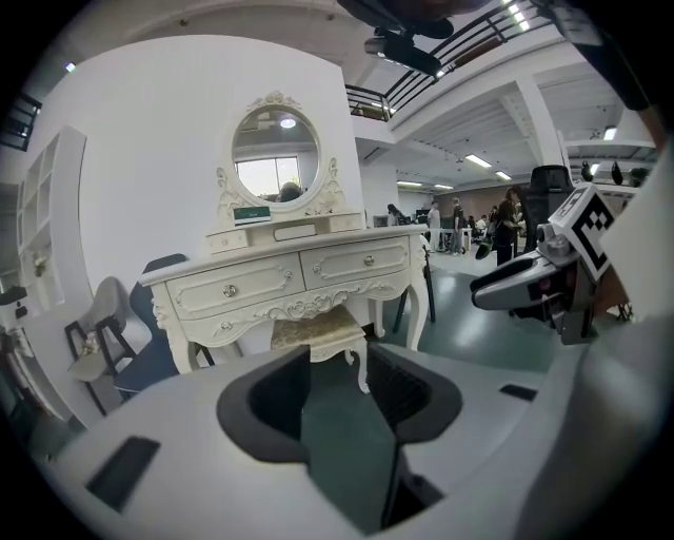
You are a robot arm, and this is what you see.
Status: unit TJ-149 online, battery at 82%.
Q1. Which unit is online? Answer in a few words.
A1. TJ-149

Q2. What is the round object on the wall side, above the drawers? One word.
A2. Mirror

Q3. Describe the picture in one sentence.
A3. A wide-angle view past an open gripper shows an ornate white dressing table with an oval mirror and a stool, with another robotic gripper at the right and people in the background of a large room.

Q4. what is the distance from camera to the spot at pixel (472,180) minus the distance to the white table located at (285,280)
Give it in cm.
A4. about 273.9 cm

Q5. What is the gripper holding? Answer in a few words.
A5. Nothing, it's empty

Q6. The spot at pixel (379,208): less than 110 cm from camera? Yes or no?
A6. no

